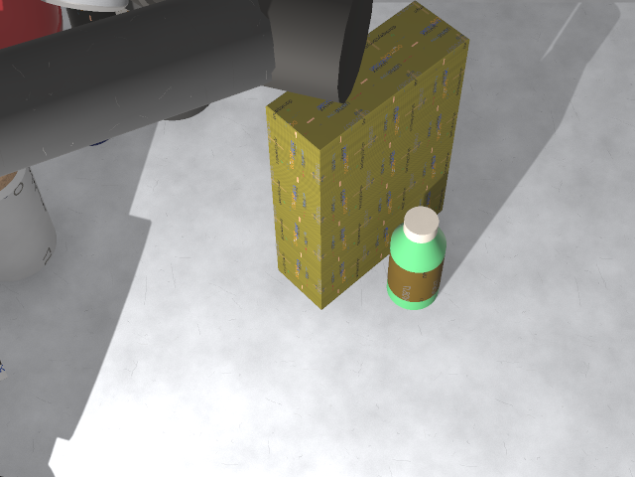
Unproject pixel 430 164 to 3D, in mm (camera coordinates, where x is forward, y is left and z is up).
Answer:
(947, -102, 67)

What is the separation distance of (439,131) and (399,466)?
11.50 inches

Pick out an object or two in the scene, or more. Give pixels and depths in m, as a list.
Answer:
- box (365,153): 0.837 m

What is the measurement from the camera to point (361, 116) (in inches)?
31.39

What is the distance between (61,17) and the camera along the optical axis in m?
1.095

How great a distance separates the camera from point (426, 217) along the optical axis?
90.3 cm

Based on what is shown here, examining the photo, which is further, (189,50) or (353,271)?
(353,271)

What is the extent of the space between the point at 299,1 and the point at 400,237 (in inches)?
17.39

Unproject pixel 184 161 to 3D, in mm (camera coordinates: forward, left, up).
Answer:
(1081, 138, 80)

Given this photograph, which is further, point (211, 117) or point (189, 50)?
point (211, 117)

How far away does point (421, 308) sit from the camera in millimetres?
982

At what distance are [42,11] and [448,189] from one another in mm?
489

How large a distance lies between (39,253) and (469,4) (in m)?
0.564

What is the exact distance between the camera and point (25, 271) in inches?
39.03

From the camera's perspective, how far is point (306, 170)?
32.23 inches

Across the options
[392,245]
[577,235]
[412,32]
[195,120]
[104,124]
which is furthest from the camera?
[195,120]

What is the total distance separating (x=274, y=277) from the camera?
1004 millimetres

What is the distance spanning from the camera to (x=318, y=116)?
79.8 centimetres
